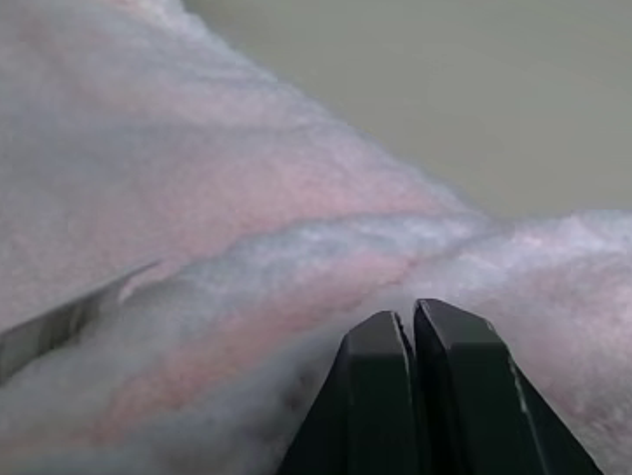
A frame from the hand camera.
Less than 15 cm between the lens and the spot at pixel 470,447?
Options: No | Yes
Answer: Yes
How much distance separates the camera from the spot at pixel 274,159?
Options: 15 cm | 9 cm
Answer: 15 cm
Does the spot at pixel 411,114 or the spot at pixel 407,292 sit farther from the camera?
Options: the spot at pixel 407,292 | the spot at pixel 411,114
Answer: the spot at pixel 411,114
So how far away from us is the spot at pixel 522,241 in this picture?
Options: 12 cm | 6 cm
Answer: 12 cm
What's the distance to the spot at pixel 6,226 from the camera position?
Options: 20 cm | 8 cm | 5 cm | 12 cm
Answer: 12 cm
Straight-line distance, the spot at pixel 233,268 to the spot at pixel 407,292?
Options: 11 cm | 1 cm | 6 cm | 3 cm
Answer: 3 cm
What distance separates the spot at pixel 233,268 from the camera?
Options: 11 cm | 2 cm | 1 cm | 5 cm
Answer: 11 cm
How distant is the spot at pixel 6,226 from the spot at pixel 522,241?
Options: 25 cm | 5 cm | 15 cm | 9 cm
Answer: 9 cm
